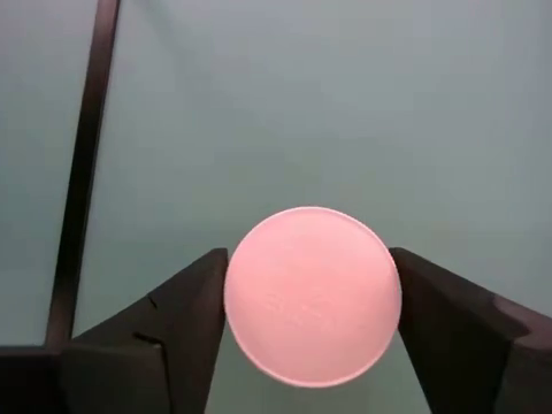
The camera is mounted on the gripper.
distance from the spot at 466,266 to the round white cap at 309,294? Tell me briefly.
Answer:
Approximately 9.4 centimetres.
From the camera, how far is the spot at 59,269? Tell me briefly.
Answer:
About 16.7 centimetres from the camera.
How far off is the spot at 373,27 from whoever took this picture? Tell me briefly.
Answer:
Approximately 18.1 centimetres.
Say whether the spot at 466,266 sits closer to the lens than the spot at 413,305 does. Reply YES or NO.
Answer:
NO
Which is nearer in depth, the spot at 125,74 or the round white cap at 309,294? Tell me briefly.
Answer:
Should be the round white cap at 309,294.
